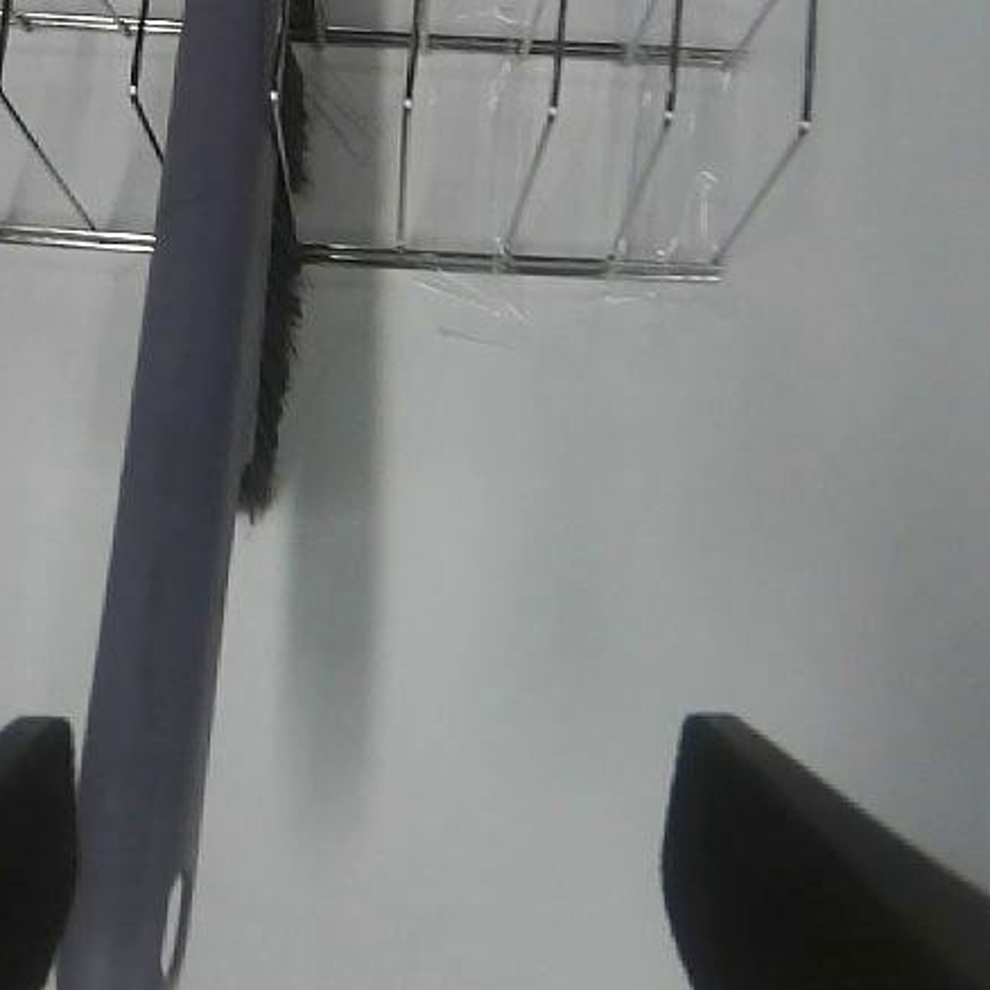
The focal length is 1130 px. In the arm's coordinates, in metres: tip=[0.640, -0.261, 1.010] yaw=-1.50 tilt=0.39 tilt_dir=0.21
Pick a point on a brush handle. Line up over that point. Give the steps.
Brush handle: at (179, 568)
Going straight down, the gripper lands at: (395, 605)
Offset right in the image ~ -0.051 m
Offset up in the image ~ 0.019 m
Image right, in the arm's axes = (cos(yaw), sin(yaw)) = (cos(-1.50), sin(-1.50)) = (0.071, -0.997)
Image up, in the arm's axes = (-sin(yaw), cos(yaw)) = (0.997, 0.071)
Move = offset right * image right + offset up * image up = -0.051 * (0.071, -0.997) + 0.019 * (0.997, 0.071) = (0.015, 0.052) m
Target = tip + move = (0.640, -0.261) + (0.015, 0.052) = (0.655, -0.209) m
Length of the move = sqrt(0.015**2 + 0.052**2) = 0.054 m
Lined up already (within 0.02 m)? 0.054 >= 0.02, so no
